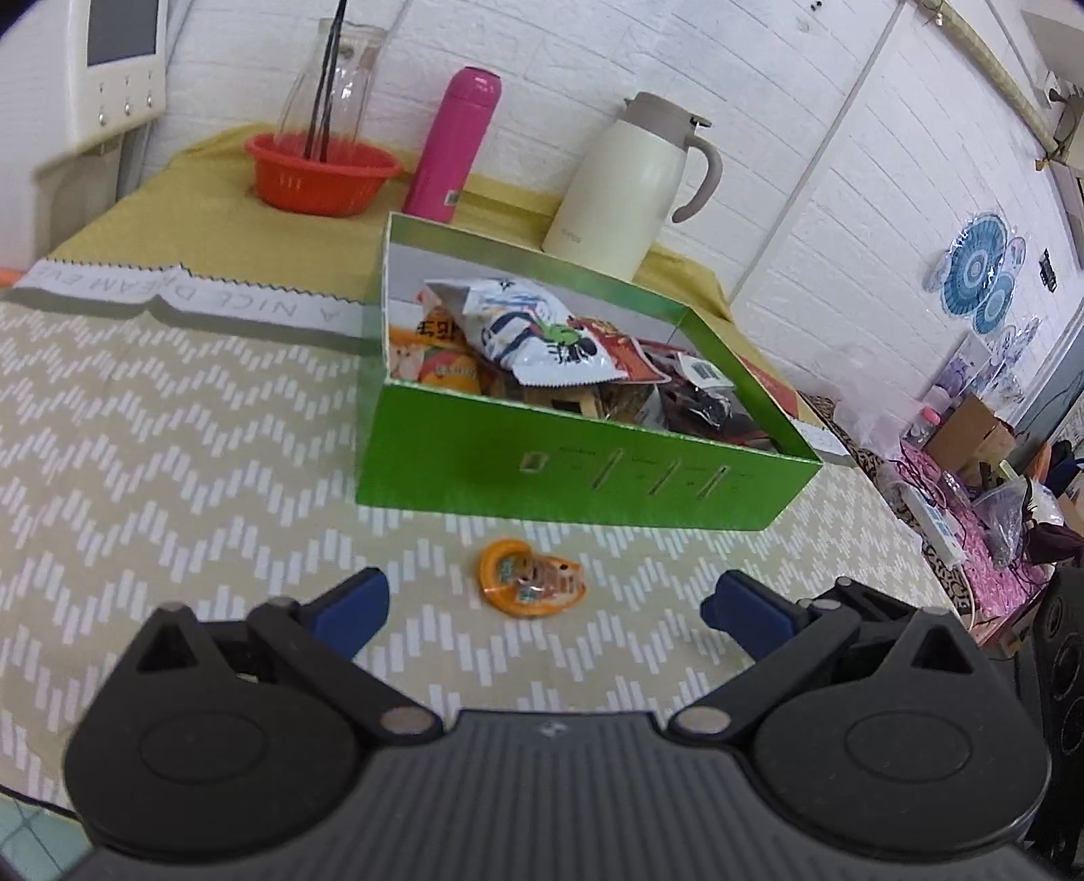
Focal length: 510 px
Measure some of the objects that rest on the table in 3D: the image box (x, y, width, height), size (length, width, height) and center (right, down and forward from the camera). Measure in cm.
orange snack packet: [478, 539, 109, 79]; [4.5, 3.0, 1.7]; [-0.7, 6.3, 21.3] cm

